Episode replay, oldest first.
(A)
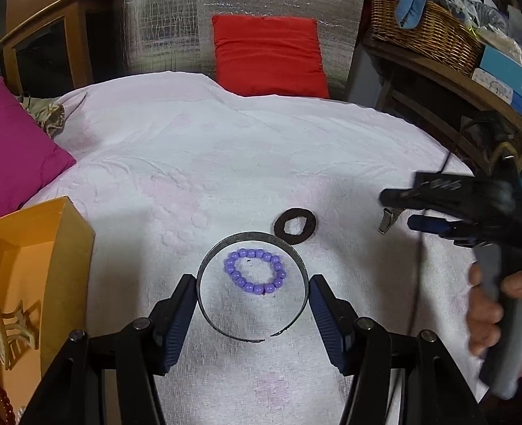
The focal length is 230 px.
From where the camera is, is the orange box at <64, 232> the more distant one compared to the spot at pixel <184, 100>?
No
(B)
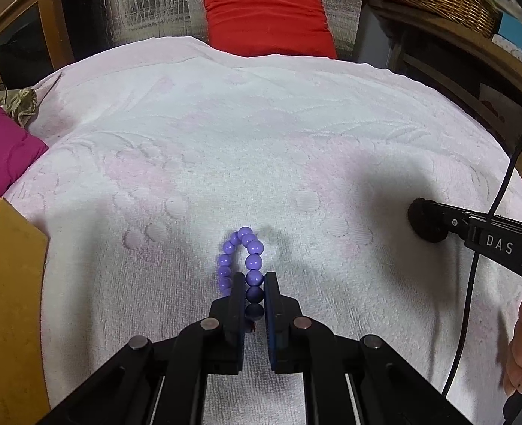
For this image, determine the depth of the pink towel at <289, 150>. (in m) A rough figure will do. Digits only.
0.19
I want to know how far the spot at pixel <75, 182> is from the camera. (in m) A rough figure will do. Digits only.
0.18
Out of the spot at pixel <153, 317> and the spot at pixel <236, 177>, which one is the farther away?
spot at pixel <236, 177>
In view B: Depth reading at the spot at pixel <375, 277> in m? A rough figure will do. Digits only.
0.13
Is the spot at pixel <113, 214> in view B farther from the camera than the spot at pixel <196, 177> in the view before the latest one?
No
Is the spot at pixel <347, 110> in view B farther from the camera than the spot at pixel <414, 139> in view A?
No
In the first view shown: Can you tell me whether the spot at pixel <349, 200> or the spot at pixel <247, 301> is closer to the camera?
spot at pixel <247, 301>
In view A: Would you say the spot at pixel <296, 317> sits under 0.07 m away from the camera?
No
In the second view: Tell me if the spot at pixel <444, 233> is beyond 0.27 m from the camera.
No
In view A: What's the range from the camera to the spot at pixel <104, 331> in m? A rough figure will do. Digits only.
0.15
